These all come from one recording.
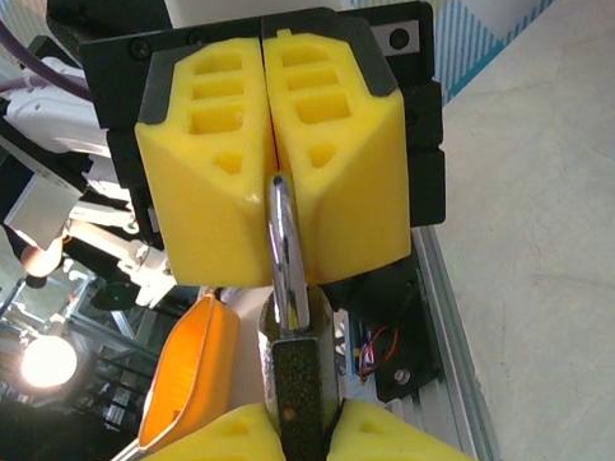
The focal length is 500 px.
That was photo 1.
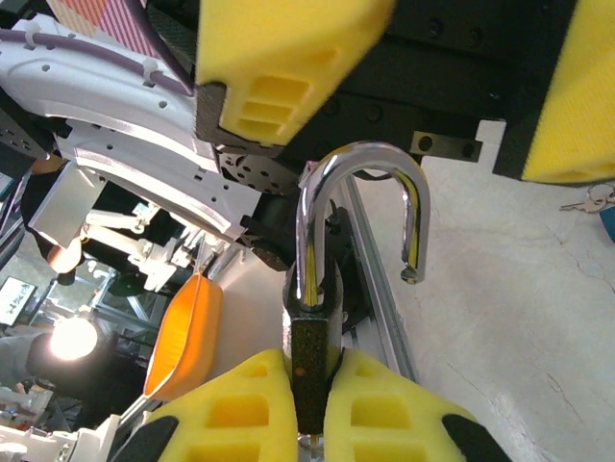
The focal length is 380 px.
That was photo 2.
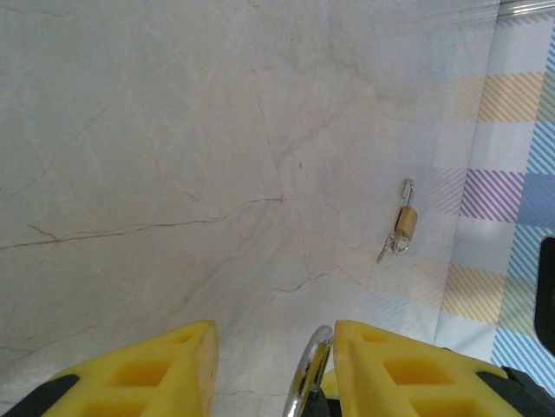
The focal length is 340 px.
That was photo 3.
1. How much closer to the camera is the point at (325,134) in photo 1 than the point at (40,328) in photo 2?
119.6 in
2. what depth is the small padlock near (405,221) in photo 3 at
11.7 in
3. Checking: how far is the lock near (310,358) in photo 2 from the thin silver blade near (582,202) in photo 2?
11.5 in
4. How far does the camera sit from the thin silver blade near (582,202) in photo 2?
10.9 in
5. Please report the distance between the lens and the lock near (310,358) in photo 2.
3.0 in
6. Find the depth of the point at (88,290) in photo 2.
133.5 in
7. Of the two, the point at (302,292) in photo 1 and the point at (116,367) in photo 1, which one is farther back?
the point at (116,367) in photo 1
